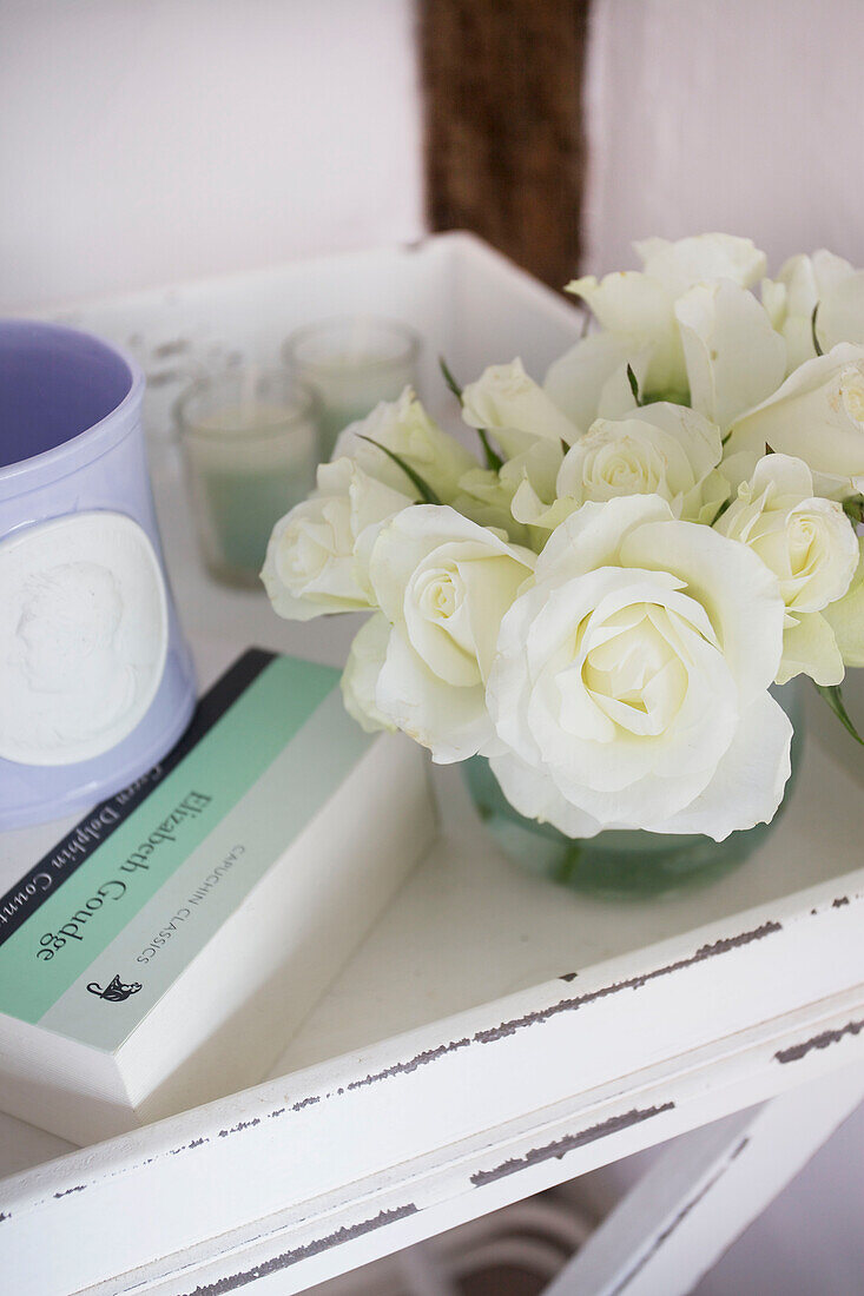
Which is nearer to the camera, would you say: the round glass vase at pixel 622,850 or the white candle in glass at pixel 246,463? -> the round glass vase
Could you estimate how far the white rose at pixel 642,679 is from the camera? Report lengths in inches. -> 15.9 inches
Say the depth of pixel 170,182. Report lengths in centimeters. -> 72.4 centimeters
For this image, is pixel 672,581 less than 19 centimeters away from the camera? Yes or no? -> no
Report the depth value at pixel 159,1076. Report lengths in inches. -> 17.3 inches
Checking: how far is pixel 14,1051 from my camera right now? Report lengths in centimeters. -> 43.6 centimeters
